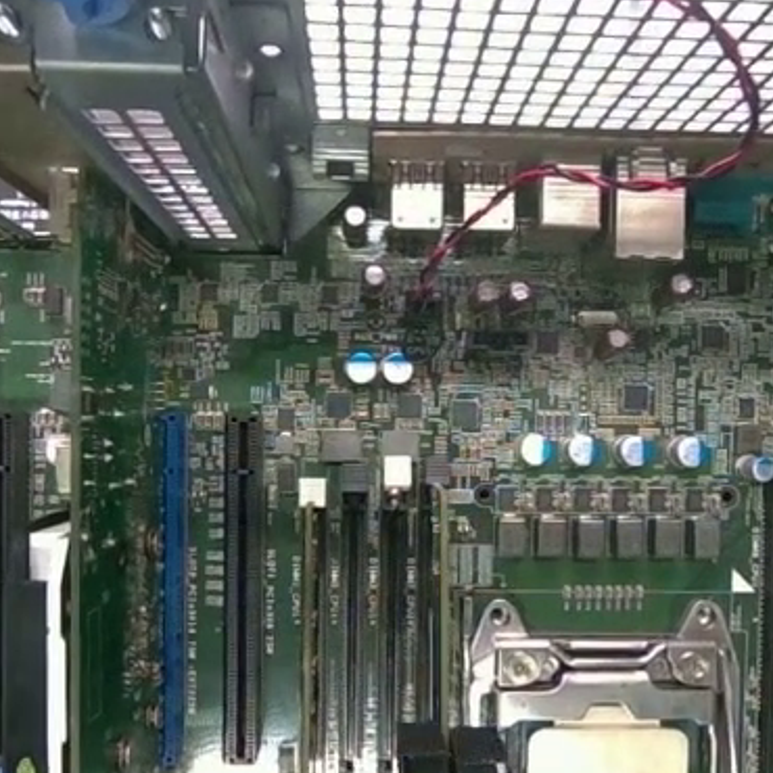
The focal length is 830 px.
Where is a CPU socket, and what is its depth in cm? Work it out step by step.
Location: (606, 734)
Endpoints: (469, 722), (740, 722)
Size in the image = 740 − 469 = 271 px
Actual size ≈ 7.2 cm
Depth = focal length × actual size ÷ size in the image = 830 × 7.2 ÷ 271 = 22.1 cm
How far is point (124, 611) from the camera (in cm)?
17.3
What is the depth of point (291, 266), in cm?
21.9
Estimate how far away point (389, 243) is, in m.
0.216
